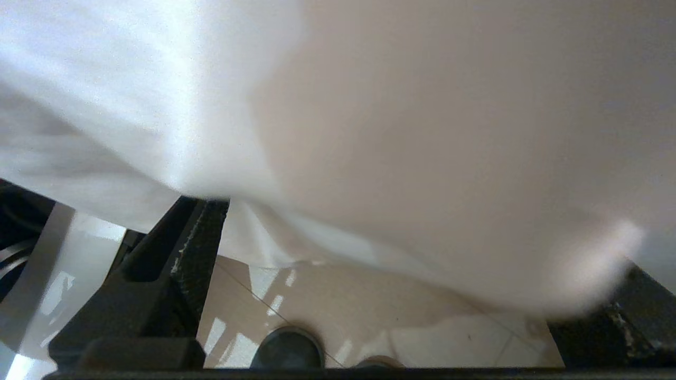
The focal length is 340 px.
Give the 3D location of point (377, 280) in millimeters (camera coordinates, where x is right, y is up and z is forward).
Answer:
(66, -157, 603)

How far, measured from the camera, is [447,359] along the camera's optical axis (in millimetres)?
576

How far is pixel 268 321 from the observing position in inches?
23.82

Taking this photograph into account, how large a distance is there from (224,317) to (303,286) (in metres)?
0.156

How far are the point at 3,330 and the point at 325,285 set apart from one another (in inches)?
16.47

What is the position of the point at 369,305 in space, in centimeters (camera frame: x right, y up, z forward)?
(5.1, -19.9, 59.6)

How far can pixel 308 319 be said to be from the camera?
60.3 centimetres

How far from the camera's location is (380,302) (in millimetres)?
594

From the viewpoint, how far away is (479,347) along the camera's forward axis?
57.9 centimetres

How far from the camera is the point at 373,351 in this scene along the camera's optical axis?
0.584 meters

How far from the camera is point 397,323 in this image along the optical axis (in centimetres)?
58.6

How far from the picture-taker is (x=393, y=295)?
0.594m

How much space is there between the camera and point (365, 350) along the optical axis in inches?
23.04

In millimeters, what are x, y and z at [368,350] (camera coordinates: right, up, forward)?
(48, -275, 585)

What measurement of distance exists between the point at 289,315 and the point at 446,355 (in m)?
0.282

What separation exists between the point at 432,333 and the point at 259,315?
12.03 inches
